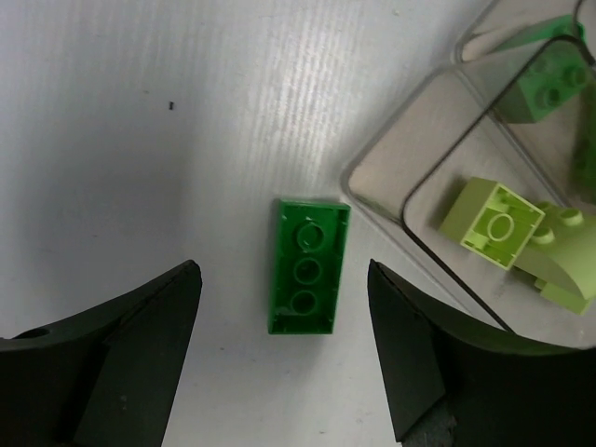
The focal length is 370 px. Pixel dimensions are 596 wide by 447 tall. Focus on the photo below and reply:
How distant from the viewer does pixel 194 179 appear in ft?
0.520

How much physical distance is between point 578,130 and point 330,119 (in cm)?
13.3

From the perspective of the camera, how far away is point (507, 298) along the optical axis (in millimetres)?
208

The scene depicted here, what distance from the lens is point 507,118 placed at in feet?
0.561

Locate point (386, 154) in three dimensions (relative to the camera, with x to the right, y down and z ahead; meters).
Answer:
(0.041, -0.035, 0.170)

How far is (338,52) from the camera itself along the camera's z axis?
0.156 metres

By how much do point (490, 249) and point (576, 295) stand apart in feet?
0.128

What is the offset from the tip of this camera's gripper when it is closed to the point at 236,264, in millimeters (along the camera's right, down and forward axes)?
(-23, 0, 23)

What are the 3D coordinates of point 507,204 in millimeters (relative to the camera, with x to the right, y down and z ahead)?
(97, -11, 168)

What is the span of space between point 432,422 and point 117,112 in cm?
15.1

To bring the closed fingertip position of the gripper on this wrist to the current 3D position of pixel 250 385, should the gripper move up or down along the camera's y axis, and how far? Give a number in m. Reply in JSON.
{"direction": "down", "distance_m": 0.066}

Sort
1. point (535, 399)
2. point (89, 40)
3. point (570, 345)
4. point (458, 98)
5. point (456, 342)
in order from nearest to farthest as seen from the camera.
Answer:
1. point (535, 399)
2. point (456, 342)
3. point (89, 40)
4. point (458, 98)
5. point (570, 345)

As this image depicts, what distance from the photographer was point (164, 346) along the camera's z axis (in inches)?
4.28

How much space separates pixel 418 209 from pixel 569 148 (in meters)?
0.088

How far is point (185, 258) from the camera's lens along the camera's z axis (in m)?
0.167

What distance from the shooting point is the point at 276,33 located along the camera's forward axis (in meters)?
0.149

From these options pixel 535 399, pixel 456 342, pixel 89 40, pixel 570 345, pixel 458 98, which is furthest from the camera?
pixel 570 345

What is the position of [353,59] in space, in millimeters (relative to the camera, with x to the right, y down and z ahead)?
(24, -74, 158)

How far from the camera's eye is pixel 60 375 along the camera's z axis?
6.2 centimetres

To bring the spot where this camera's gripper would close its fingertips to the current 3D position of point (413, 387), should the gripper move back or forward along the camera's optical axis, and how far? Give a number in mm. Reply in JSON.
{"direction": "back", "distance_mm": 59}

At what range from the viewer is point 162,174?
0.156m

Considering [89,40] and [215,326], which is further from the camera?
[215,326]

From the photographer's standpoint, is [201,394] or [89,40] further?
[201,394]

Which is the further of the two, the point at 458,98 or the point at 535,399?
the point at 458,98

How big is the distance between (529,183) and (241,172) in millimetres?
149

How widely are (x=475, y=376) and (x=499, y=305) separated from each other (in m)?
0.173

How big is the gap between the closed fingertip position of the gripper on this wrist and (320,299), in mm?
35
